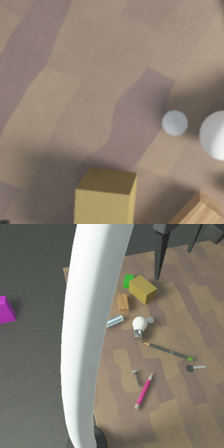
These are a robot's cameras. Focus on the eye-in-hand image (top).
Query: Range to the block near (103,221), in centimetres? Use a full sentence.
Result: The z-distance from the camera to the block near (103,221) is 35.3 centimetres.
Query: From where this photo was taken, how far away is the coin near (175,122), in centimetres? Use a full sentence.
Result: The coin near (175,122) appears at a camera distance of 36.2 centimetres.
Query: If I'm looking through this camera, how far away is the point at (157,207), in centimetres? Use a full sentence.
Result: The camera sees the point at (157,207) at a depth of 39.1 centimetres.
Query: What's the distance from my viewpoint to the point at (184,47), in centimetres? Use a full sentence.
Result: Seen from the camera, the point at (184,47) lies at a depth of 34.5 centimetres.
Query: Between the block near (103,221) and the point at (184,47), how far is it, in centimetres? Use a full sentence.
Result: The point at (184,47) and the block near (103,221) are 16.5 centimetres apart.
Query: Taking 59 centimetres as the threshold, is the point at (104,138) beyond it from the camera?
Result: No
